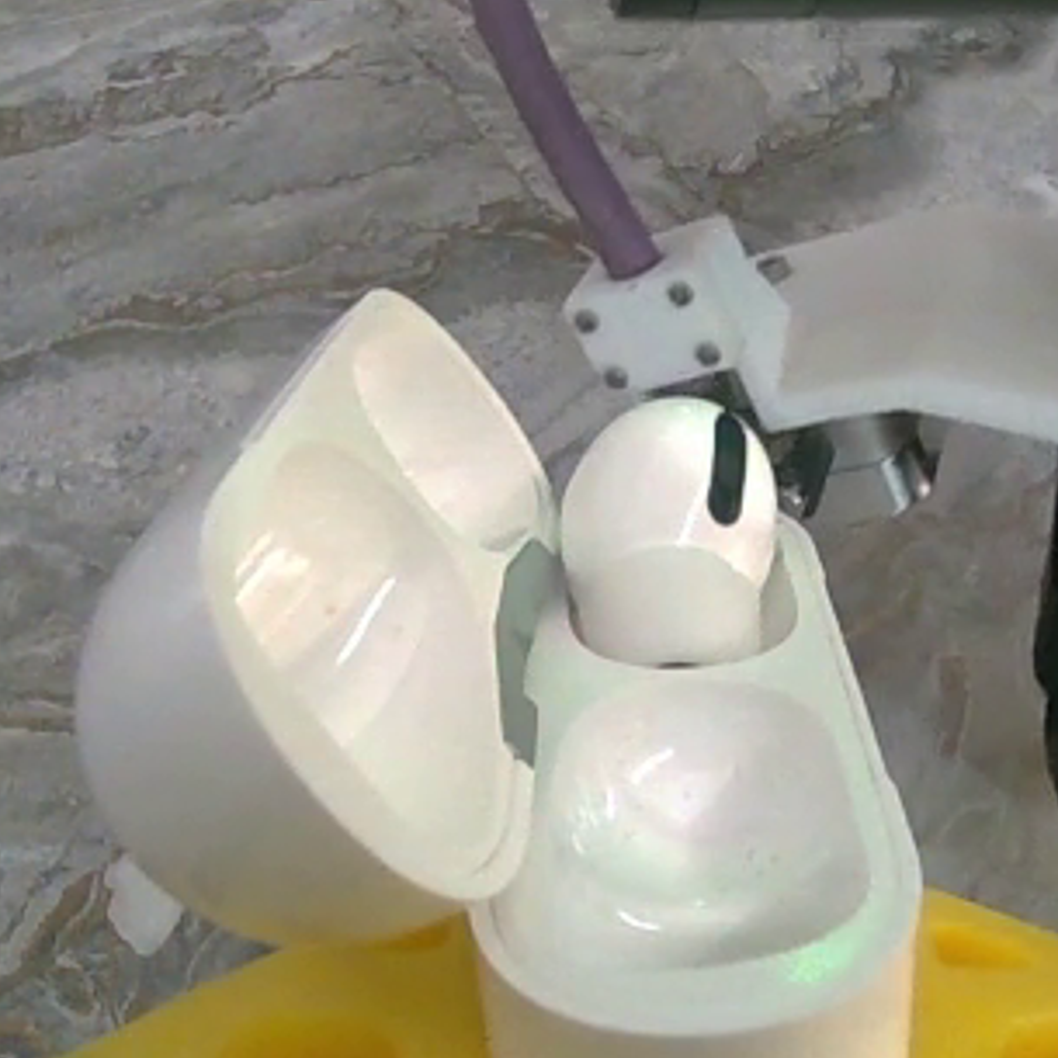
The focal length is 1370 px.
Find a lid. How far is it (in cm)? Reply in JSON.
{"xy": [300, 712], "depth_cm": 6.2}
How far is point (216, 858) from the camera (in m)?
0.064
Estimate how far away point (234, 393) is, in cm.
31.3
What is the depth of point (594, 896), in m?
0.064
